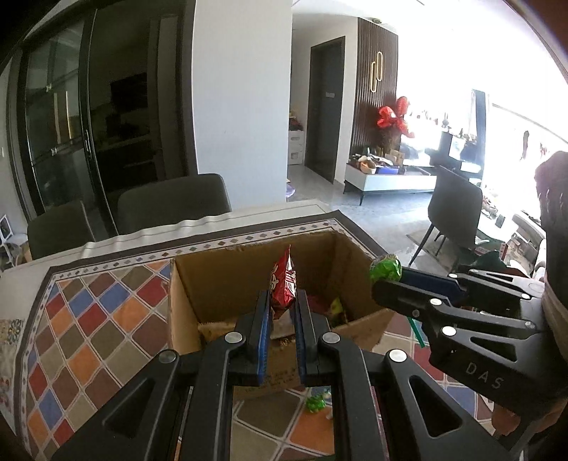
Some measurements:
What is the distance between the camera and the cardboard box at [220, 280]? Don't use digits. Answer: twenty-nine centimetres
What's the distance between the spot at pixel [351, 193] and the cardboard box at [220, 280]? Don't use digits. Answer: two hundred sixty-six centimetres
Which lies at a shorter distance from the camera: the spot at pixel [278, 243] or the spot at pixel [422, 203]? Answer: the spot at pixel [278, 243]
